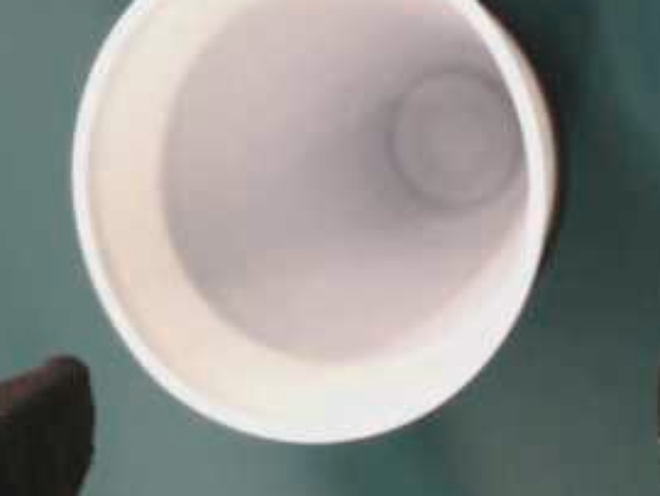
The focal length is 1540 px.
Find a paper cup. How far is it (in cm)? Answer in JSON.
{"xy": [319, 182], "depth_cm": 29.9}
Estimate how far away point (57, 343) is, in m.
0.338
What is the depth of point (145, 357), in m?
0.253
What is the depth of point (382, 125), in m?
0.312
